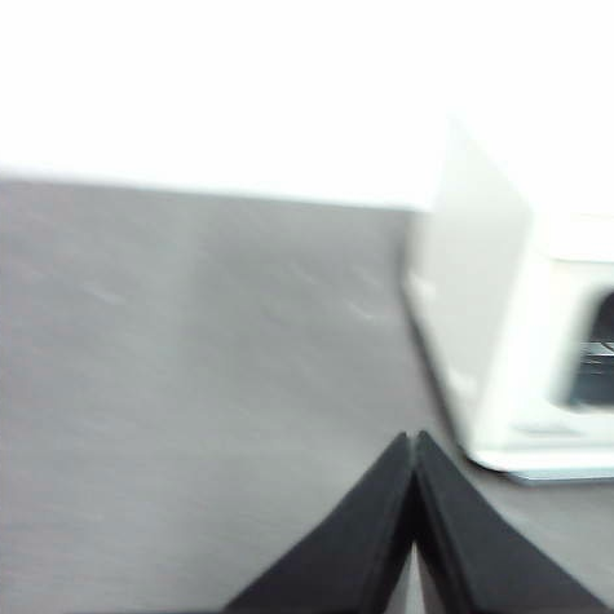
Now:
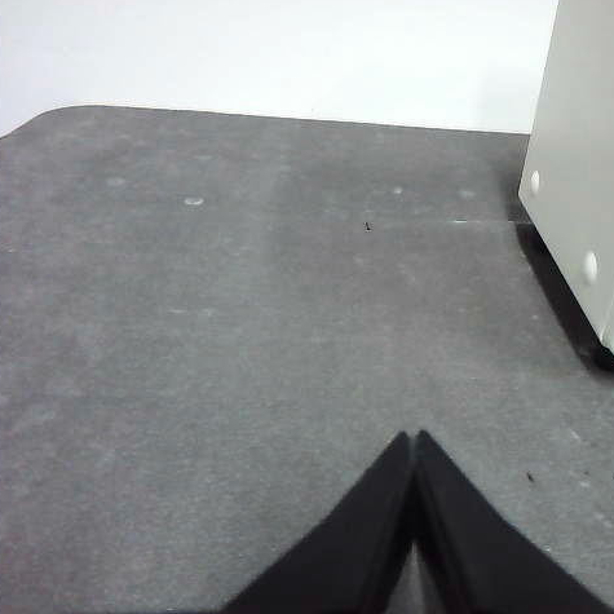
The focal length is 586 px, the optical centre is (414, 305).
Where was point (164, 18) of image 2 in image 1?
[78, 102]
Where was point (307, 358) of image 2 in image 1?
[211, 470]
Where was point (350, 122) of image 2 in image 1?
[264, 197]
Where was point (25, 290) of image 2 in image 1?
out of view
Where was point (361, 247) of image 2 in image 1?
[267, 344]
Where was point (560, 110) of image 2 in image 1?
[438, 237]
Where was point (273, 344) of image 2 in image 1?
[180, 456]
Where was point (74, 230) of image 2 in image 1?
out of view
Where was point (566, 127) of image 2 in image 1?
[442, 254]
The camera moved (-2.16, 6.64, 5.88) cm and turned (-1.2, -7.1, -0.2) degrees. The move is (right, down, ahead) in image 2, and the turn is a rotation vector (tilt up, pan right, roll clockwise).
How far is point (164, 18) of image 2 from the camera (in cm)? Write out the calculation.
In image 1: (78, 102)
Lens distortion: small
Without the rotation = (78, 102) rotated by (1.2, 7.1, 0.2) degrees = (167, 100)
Disparity in y = 100 - 18 = 82 px
Pixels from centre = 100 - 305 = -205 px
Depth = (focal length · move down - pixels from centre · move ahead) / disparity = (586 · 6.64 - (-205) · 5.88) / 82 = (3891.04 - (-1205.4)) / 82 = 5096.44 / 82 = 62.2 cm
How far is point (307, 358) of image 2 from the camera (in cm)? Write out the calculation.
In image 1: (211, 470)
Lens distortion: small
Without the rotation = (211, 470) rotated by (1.2, 7.1, 0.2) degrees = (290, 451)
Disparity in y = 451 - 358 = 93 px
Pixels from centre = 451 - 305 = 146 px
Depth = (focal length · move down - pixels from centre · move ahead) / disparity = (586 · 6.64 - 146 · 5.88) / 93 = (3891.04 - 858.48) / 93 = 3032.56 / 93 = 32.6 cm
